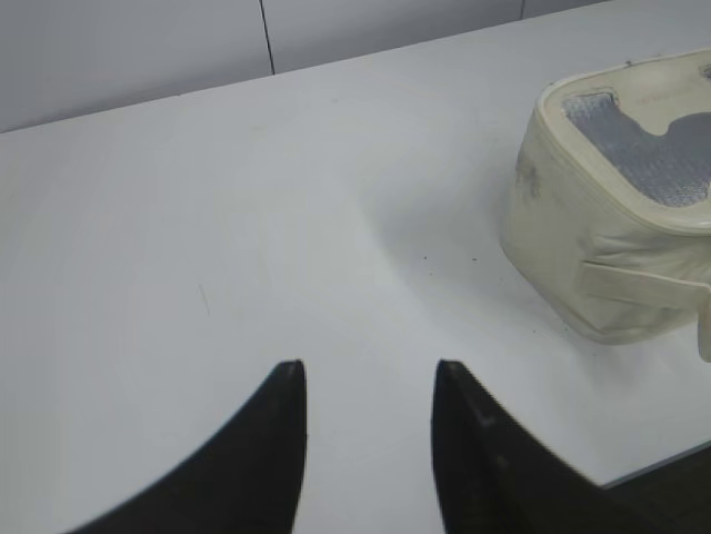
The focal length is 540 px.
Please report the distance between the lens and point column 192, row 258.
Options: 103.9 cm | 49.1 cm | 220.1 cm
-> 49.1 cm
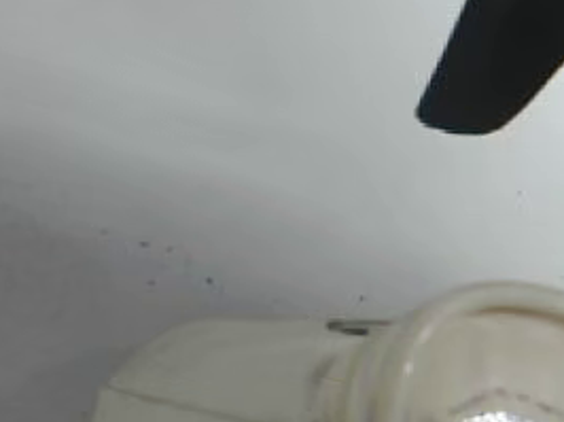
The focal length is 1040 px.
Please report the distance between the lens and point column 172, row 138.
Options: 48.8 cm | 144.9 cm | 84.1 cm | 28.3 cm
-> 28.3 cm
